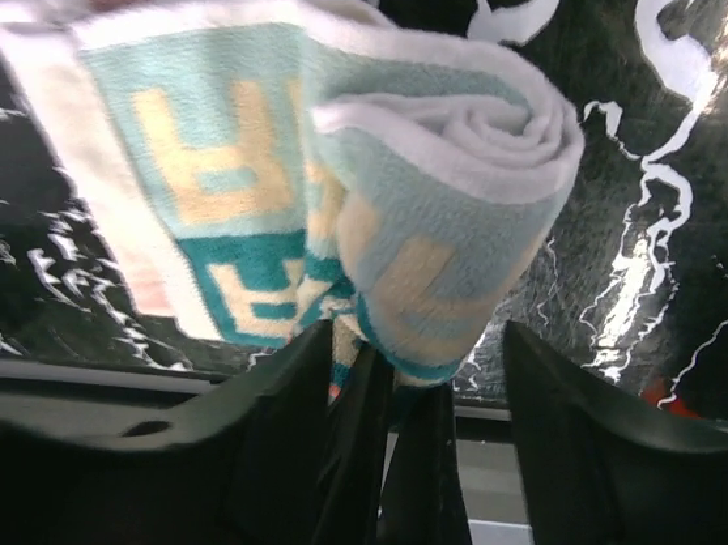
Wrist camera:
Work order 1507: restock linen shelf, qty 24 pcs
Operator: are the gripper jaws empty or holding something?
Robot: holding fabric
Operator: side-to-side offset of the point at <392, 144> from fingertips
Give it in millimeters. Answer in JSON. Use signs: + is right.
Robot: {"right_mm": -4}
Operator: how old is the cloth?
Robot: can't tell from a photo
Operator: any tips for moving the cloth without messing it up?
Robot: grip firmly, lift slowly, avoid dragging
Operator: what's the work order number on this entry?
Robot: The work order number is 1507.
